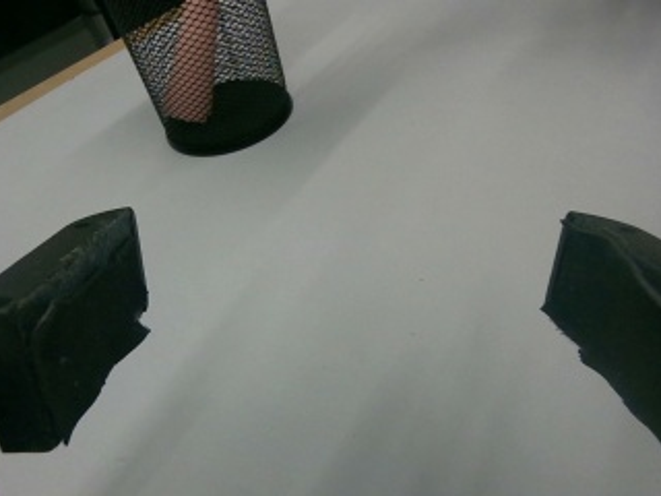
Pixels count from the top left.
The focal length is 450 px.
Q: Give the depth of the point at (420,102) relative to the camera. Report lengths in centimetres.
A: 26.8 centimetres.
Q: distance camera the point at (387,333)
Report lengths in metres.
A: 0.160 metres.
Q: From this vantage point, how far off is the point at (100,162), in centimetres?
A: Looks like 28.0 centimetres.
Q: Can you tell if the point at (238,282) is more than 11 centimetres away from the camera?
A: yes
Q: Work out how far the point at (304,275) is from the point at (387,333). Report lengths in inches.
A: The distance is about 1.7 inches.
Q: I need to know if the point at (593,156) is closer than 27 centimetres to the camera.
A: yes
